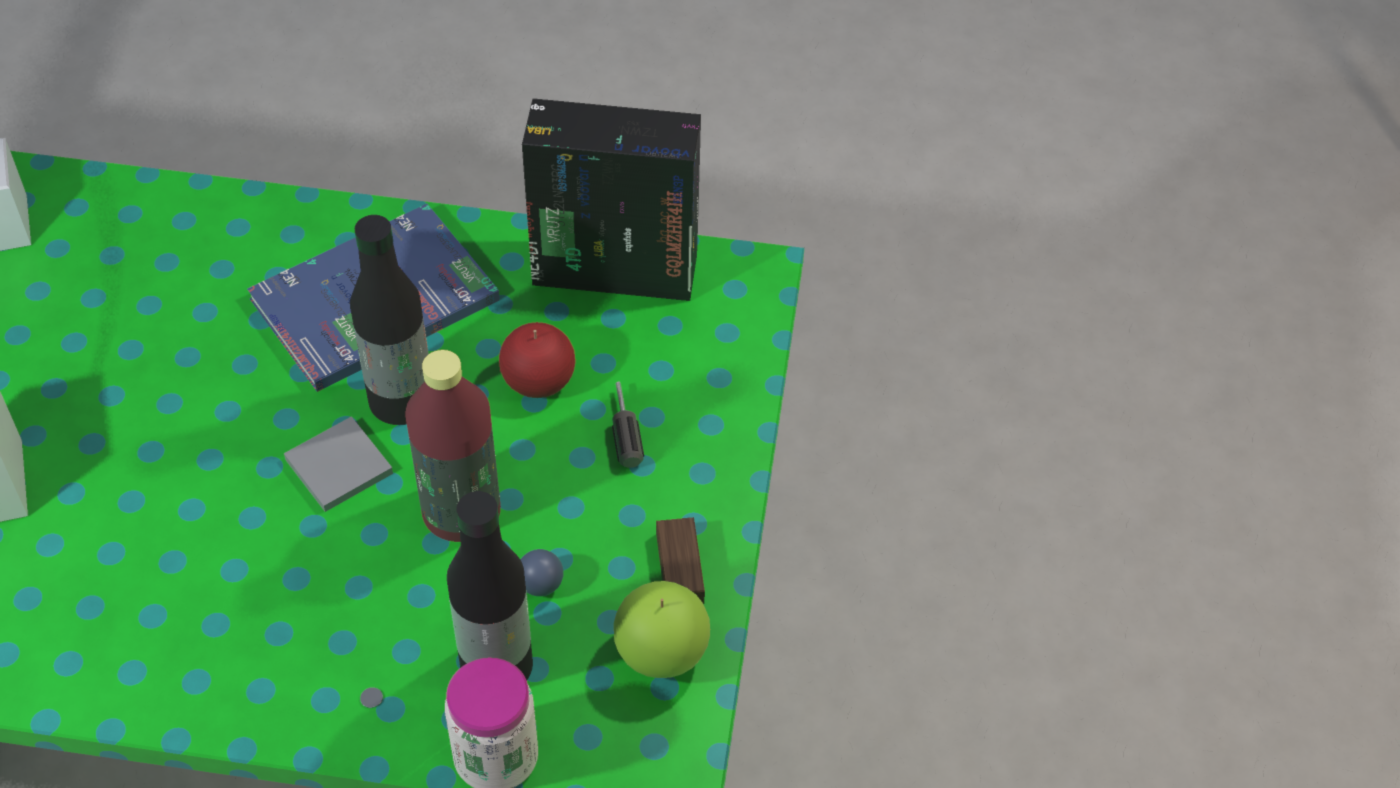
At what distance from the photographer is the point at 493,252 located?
1.885 meters

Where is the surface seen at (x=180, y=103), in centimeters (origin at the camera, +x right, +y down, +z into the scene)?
(-80.1, -44.8, 300.7)

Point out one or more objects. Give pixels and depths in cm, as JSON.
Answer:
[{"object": "book", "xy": [329, 281], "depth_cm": 183.9}, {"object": "box", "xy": [612, 198], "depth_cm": 175.0}]

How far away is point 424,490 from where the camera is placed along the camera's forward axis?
163.8 centimetres

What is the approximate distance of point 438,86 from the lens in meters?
3.041

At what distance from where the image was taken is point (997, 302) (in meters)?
2.798

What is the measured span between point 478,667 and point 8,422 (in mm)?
508

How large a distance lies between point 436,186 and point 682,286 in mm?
1159

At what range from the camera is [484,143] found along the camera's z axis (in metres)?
2.968

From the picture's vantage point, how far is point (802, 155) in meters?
2.967

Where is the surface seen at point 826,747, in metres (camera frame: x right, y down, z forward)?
(0.153, 0.429, 2.366)

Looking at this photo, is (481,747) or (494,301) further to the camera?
(494,301)

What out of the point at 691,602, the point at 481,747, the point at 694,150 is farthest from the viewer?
the point at 694,150

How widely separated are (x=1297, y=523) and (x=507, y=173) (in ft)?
4.073

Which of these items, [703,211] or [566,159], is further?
[703,211]

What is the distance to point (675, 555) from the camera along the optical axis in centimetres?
165.4

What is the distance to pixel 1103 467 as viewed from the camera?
2.626 m

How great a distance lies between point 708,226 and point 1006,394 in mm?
512
